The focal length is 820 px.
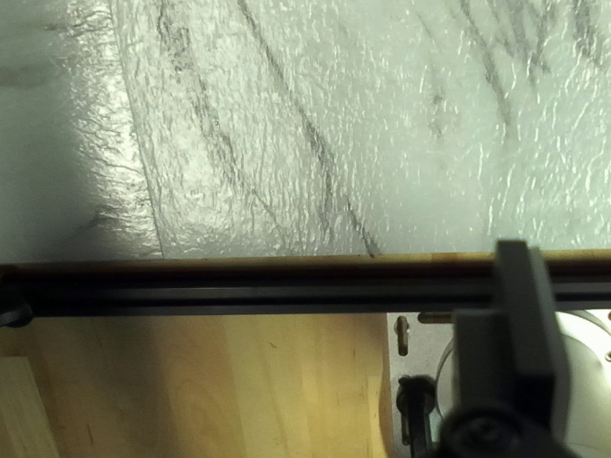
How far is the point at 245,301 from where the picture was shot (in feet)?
1.666

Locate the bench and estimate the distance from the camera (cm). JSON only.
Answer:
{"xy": [402, 83], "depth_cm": 44.9}

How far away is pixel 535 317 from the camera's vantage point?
0.120 m

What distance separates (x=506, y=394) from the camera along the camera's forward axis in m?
0.112

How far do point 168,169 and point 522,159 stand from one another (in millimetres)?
198

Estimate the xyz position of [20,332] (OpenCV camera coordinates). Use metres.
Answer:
(-0.179, 0.067, 0.566)

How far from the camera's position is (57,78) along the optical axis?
0.474 m

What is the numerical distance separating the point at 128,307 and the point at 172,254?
0.042m

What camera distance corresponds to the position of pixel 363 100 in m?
0.456

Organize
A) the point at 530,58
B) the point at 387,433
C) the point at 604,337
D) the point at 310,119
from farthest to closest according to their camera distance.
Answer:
the point at 387,433 > the point at 604,337 > the point at 310,119 > the point at 530,58

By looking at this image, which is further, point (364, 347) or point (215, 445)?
point (215, 445)

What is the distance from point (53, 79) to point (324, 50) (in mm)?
145

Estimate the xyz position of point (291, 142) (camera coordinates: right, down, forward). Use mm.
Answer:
(-7, -47, 473)

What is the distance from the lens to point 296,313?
1.653 feet

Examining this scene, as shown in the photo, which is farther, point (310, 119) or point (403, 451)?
point (403, 451)

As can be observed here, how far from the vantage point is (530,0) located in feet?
1.376

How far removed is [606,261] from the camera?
47.9 centimetres

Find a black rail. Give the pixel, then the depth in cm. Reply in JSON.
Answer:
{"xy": [265, 289], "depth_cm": 50.4}

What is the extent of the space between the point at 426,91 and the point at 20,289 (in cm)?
26.9
